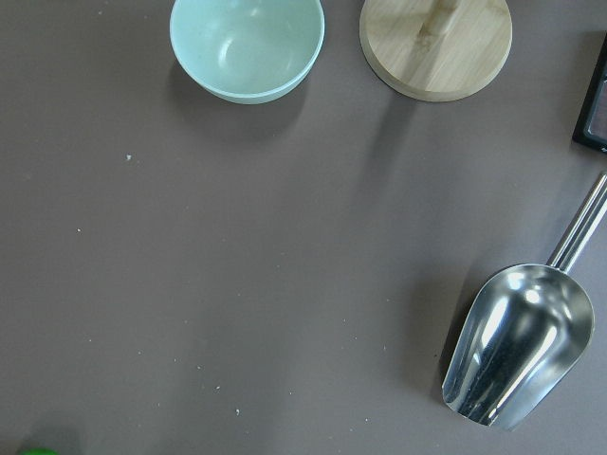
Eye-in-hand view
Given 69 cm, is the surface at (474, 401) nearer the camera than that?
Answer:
yes
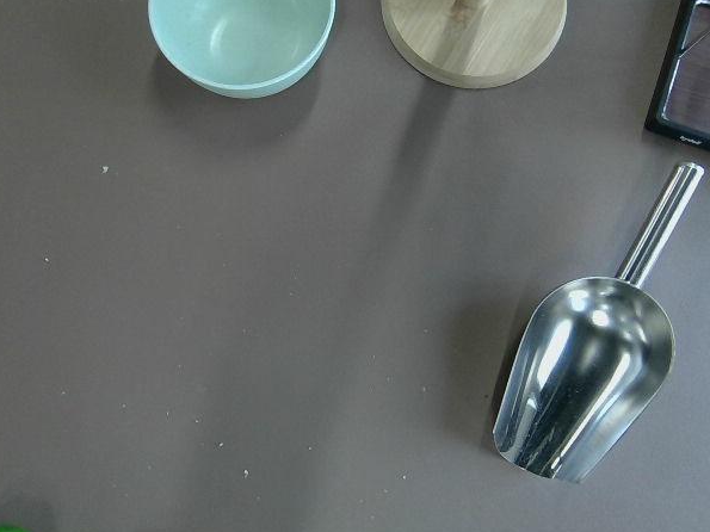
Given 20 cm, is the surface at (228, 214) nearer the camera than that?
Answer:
no
